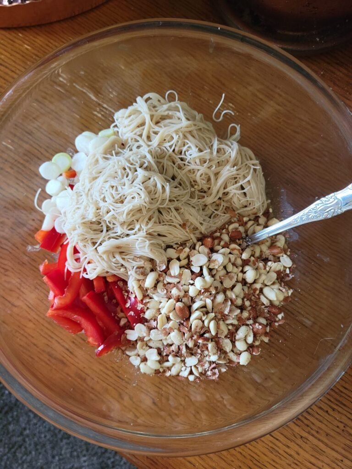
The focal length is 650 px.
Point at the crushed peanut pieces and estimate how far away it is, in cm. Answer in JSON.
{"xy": [212, 303], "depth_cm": 50.6}
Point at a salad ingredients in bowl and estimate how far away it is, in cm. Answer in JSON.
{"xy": [176, 258], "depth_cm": 52.3}
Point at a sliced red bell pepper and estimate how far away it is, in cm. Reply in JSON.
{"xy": [84, 323], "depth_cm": 51.2}
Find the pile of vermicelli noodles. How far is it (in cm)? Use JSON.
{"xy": [156, 188], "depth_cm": 51.4}
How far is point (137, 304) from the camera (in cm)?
51.6
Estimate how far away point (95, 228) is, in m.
0.522
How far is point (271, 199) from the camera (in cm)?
55.9
